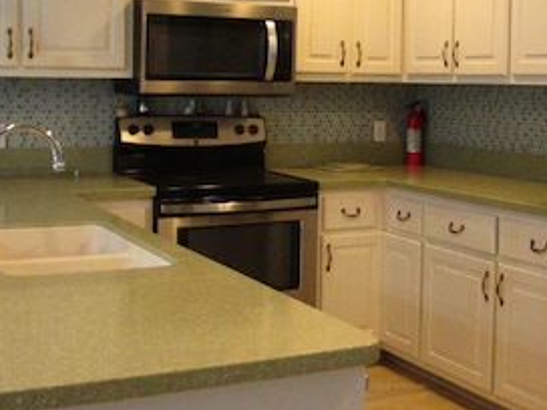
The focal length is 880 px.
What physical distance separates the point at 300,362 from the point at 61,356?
0.36m

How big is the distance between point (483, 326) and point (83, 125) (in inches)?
75.1

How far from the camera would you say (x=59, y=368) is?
1.30 meters

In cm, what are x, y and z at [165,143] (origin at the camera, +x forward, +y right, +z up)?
(398, -48, 28)

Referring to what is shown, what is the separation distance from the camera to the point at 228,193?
3.63 meters

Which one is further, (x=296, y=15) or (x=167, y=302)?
(x=296, y=15)

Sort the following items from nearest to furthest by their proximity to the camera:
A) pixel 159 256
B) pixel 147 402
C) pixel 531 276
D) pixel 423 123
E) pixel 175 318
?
pixel 147 402 → pixel 175 318 → pixel 159 256 → pixel 531 276 → pixel 423 123

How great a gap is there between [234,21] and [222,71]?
225 millimetres

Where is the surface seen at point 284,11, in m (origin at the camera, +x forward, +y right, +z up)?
(3.83, 0.05, 0.85)

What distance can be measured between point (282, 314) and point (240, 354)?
244 mm

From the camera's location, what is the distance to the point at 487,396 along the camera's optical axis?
11.5ft

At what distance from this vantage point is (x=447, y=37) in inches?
153

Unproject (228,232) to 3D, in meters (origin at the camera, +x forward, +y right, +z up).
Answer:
(3.66, -0.18, -0.11)

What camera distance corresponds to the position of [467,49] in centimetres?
376

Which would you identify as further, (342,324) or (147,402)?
(342,324)

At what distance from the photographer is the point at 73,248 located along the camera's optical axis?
8.61 feet

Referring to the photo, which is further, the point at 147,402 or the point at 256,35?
the point at 256,35

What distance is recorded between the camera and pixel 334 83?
441 centimetres

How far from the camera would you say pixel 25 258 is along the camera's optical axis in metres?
2.58

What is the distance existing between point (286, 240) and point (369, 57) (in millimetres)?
1005

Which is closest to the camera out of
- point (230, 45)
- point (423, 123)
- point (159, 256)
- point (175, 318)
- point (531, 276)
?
point (175, 318)

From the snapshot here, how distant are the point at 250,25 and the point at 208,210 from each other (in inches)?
33.5

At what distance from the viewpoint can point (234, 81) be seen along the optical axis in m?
3.82
